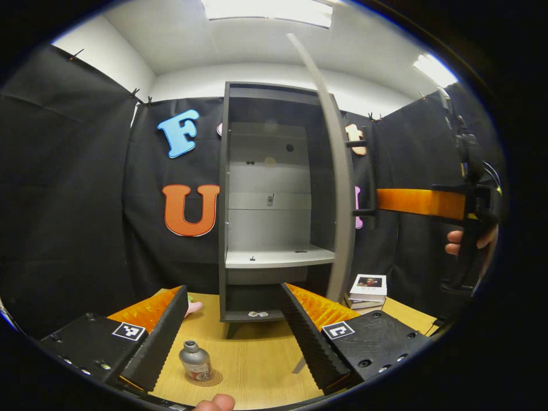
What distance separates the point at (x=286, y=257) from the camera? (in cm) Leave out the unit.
50.2

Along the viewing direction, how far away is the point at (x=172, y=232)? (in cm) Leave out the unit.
78.0

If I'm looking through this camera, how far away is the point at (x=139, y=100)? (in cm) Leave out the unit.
75.7

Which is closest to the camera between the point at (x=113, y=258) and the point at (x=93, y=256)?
point at (x=93, y=256)

